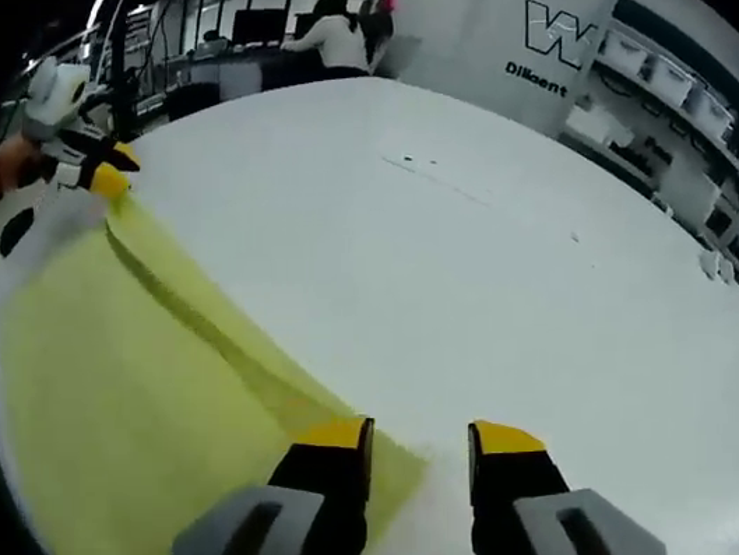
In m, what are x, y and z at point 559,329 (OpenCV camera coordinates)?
(0.142, 0.039, 0.187)

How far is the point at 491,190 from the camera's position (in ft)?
1.066

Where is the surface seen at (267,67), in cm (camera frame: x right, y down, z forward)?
(-73.4, -136.9, 150.8)

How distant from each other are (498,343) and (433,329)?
44 millimetres

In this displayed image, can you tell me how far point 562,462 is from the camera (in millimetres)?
118

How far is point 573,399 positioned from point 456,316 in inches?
3.95

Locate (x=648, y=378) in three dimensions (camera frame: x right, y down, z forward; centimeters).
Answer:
(23.6, 8.7, 15.6)

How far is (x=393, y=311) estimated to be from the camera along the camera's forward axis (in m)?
0.186

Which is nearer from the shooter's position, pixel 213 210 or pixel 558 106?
pixel 213 210

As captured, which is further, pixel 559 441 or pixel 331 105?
pixel 331 105

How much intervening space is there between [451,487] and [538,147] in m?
0.680

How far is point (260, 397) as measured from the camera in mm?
137

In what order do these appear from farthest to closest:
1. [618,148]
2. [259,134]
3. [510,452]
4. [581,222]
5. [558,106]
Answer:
1. [558,106]
2. [618,148]
3. [259,134]
4. [581,222]
5. [510,452]

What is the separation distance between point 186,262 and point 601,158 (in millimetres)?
2339

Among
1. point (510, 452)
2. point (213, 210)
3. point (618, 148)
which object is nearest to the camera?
point (510, 452)

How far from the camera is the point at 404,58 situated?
1.661 meters

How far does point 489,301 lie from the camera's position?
20.1 cm

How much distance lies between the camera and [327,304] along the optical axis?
18.4cm

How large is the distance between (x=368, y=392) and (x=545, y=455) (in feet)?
0.319

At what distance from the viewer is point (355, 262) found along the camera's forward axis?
0.212m

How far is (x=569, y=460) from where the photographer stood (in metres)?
0.118

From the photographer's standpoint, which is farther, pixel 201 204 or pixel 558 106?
pixel 558 106

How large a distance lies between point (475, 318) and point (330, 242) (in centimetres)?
12.0
